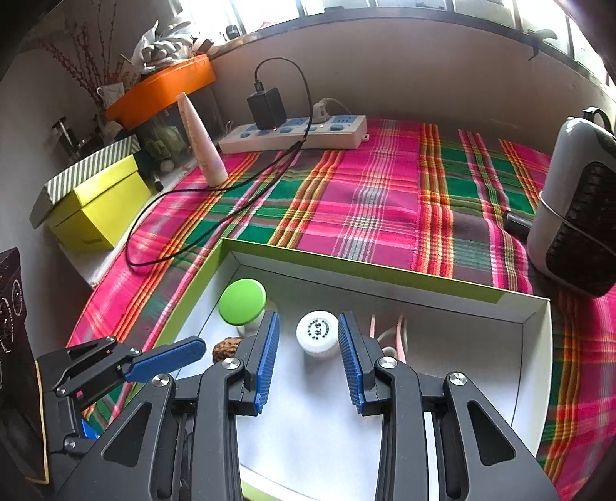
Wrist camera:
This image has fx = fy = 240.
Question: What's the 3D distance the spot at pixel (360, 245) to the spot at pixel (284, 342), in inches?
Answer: 3.8

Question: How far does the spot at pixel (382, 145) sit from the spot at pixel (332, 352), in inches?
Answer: 10.8

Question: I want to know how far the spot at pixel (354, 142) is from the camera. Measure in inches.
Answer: 11.2

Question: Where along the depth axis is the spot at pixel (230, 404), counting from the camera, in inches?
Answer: 2.5

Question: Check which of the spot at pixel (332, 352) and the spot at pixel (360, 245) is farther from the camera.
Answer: spot at pixel (360, 245)

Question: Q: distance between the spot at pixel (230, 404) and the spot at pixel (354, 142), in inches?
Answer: 12.3

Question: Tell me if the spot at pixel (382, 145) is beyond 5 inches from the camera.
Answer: Yes

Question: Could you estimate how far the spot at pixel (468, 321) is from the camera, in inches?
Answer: 4.9

